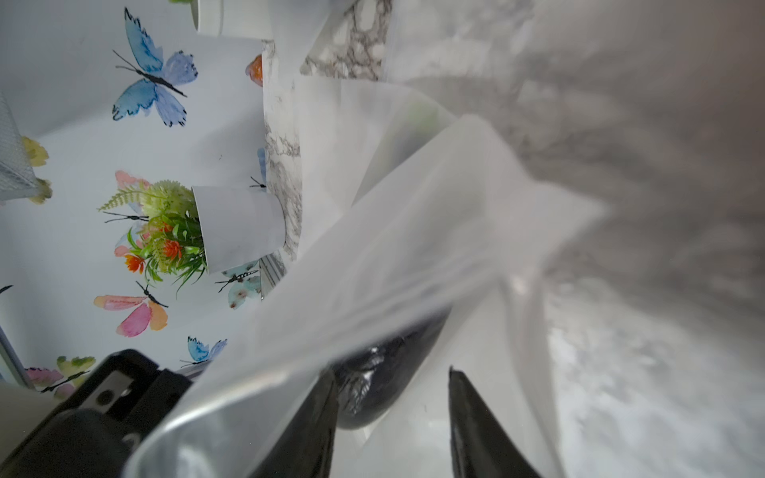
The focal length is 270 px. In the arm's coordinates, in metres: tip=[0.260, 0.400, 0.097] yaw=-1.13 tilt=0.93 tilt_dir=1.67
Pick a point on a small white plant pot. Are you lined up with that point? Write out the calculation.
Small white plant pot: at (243, 224)
Where the gripper would land if it went straight down: (510, 316)
Offset right in the picture: about -0.368 m
Offset up in the picture: about 0.009 m
Picture right, in the arm's axes = (cos(yaw), sin(yaw)) = (cos(-1.13), sin(-1.13)) = (0.427, -0.904)
Picture up, in the arm's axes = (-sin(yaw), cos(yaw)) = (0.904, 0.427)
Move = offset right * picture right + offset up * picture up = -0.368 * (0.427, -0.904) + 0.009 * (0.904, 0.427) = (-0.149, 0.337) m
Goal = tip + move = (0.260, 0.400) + (-0.149, 0.337) = (0.111, 0.737) m
Distance to move = sqrt((-0.149)^2 + 0.337^2) = 0.368 m
Lined up (within 0.02 m)? 0.368 >= 0.02, so no
